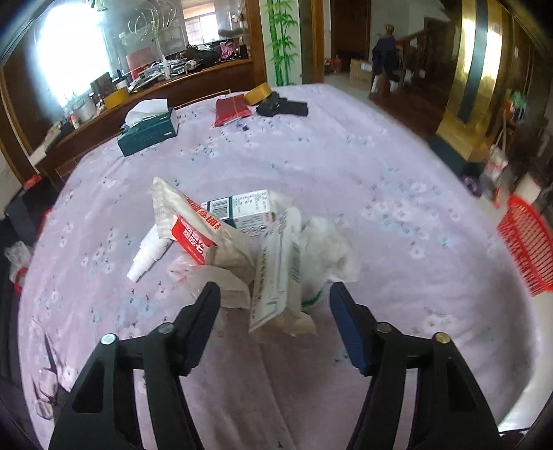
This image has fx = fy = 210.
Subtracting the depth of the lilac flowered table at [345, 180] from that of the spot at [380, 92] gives 201.7 centimetres.
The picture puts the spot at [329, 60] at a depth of 313.1 centimetres.
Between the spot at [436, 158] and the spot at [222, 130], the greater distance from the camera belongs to the spot at [222, 130].
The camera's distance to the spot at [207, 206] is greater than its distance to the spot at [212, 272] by 7.0 centimetres.
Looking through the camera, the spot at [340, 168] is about 29.4 centimetres away.
